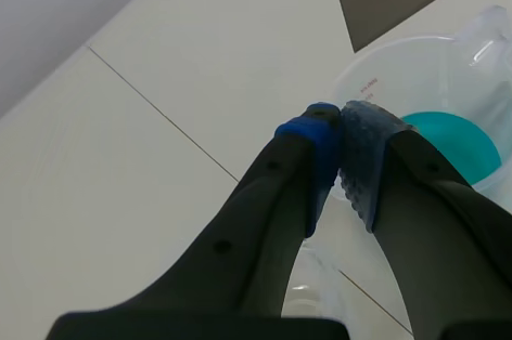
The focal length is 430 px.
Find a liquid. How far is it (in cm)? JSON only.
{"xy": [461, 141], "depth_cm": 25.1}
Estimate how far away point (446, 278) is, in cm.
7.9
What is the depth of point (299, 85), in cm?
35.0
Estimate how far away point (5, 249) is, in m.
0.357
